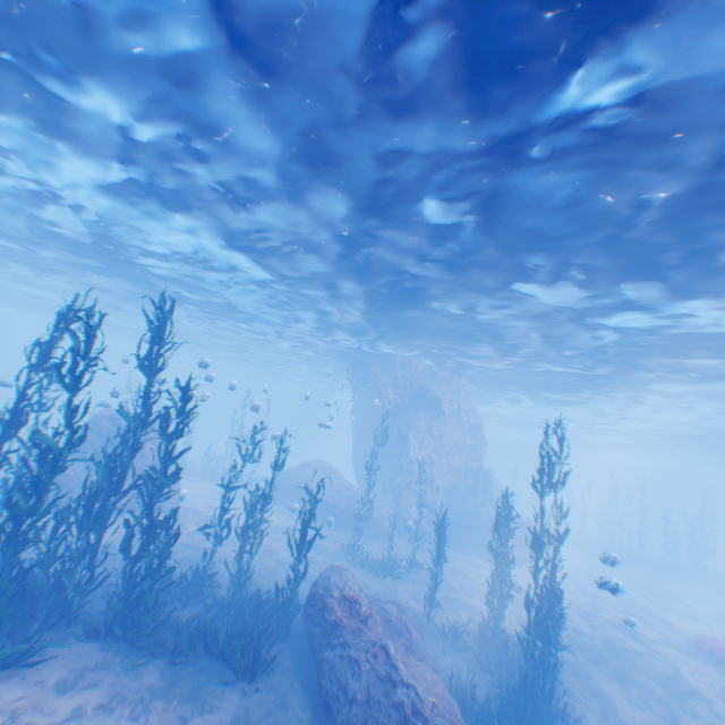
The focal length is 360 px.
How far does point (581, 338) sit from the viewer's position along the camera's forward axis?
17719 millimetres

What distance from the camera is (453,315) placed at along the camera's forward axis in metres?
18.3

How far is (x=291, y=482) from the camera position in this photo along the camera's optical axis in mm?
25672

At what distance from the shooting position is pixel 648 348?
17.2 m

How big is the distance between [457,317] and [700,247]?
9.61 meters

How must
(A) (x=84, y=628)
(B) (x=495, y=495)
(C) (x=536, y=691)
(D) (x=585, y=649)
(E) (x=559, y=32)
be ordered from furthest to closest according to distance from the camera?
1. (B) (x=495, y=495)
2. (D) (x=585, y=649)
3. (C) (x=536, y=691)
4. (A) (x=84, y=628)
5. (E) (x=559, y=32)

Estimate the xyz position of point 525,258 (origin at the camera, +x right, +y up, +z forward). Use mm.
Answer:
(5532, 3527, 12336)

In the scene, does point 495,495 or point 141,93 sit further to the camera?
point 495,495

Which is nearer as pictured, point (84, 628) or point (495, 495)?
point (84, 628)

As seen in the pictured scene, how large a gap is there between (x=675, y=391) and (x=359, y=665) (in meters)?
24.7

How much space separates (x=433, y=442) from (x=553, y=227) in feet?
61.1

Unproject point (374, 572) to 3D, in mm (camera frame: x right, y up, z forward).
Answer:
(534, -9429, 16266)

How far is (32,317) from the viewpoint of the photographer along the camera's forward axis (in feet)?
160

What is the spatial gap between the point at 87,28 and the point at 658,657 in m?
26.3

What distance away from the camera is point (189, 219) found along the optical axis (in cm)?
1447

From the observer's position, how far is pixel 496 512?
13.7 m

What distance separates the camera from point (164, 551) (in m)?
8.77

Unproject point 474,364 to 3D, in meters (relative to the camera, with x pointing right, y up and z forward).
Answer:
(8.02, -0.12, 26.05)

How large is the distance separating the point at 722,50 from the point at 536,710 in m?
15.2

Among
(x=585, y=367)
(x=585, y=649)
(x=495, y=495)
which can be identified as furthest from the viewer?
(x=495, y=495)

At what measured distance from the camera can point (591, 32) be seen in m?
5.90

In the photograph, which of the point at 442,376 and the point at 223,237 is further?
the point at 442,376

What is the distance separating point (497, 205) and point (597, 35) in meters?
4.33
